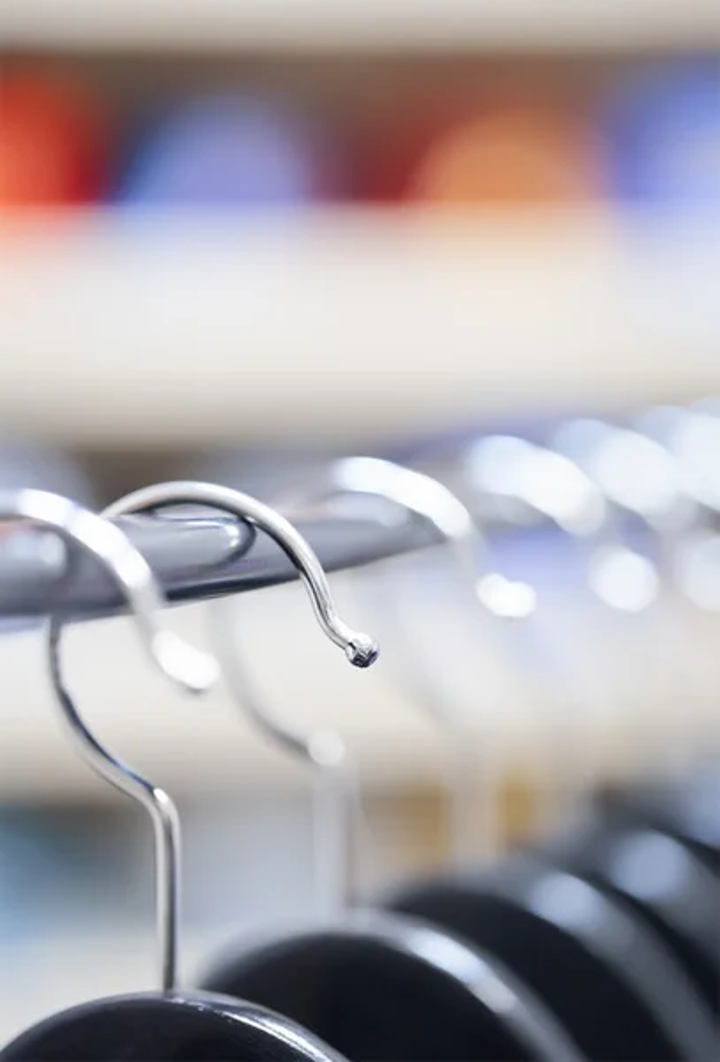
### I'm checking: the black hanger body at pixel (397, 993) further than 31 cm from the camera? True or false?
true

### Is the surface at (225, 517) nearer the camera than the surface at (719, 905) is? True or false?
true

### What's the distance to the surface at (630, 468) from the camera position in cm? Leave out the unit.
76.4

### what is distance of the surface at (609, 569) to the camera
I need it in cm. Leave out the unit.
69.0

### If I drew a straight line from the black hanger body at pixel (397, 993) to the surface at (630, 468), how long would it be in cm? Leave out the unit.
24.0

